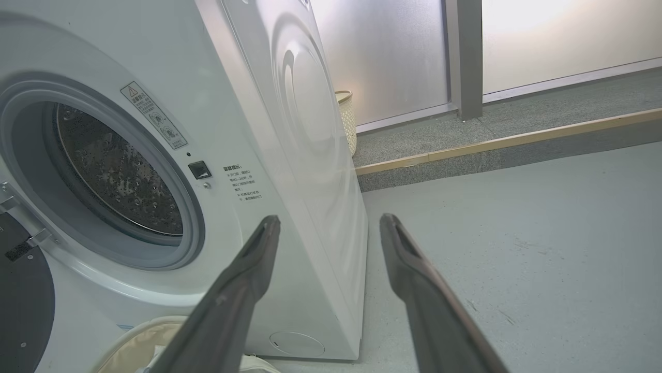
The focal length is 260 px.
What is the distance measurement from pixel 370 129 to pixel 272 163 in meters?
0.973

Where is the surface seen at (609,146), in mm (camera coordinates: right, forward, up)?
(932, 796, 128)

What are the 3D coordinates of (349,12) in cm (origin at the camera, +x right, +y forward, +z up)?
(8.7, 101.7, 69.7)

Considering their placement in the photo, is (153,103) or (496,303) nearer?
(153,103)

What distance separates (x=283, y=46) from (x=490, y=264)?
658 millimetres

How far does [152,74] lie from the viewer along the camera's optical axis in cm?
23.6

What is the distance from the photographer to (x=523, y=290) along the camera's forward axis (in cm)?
54.2

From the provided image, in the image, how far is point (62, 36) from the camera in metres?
0.239

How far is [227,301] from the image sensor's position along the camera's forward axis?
0.228 feet

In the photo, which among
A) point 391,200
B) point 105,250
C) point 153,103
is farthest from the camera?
point 391,200

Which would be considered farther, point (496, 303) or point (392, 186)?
point (392, 186)

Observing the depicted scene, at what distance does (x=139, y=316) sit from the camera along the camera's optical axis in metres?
0.541

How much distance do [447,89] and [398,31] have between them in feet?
1.087

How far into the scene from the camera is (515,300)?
1.740ft

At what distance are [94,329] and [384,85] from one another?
1260 mm

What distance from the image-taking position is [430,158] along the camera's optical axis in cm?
92.4

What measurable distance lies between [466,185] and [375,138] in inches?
17.13

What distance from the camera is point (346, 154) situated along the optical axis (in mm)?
667

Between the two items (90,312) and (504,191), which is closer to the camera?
(90,312)

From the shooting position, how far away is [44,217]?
0.427m

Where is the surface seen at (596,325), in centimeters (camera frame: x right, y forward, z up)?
(49.9, 44.3, -25.9)

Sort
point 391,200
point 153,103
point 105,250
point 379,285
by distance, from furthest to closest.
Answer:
1. point 391,200
2. point 379,285
3. point 105,250
4. point 153,103

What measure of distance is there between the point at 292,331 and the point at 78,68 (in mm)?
483
